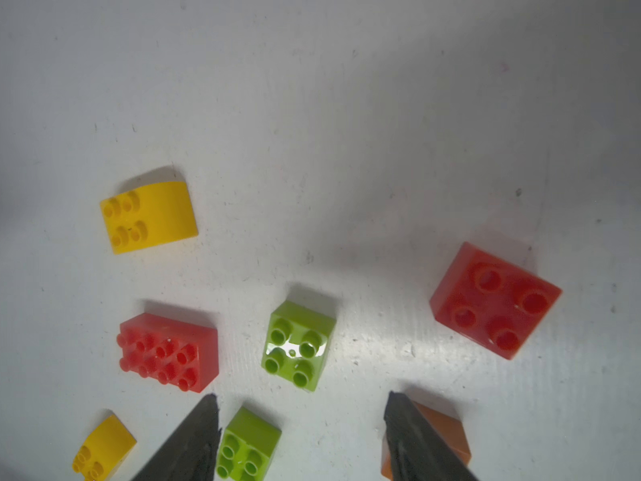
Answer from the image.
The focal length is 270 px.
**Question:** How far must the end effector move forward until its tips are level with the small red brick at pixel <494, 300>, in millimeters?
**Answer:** About 22 mm.

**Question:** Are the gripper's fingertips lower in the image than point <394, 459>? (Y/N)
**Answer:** N.

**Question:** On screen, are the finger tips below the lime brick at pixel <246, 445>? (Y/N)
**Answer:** N.

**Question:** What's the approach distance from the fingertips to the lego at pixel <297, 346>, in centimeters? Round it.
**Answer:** About 4 cm.

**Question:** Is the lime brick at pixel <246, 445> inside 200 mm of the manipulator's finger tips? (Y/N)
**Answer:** Y.

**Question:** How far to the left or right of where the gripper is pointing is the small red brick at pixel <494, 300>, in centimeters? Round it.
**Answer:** Right by 8 cm.

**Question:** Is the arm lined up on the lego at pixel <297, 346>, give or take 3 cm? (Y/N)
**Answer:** Y.

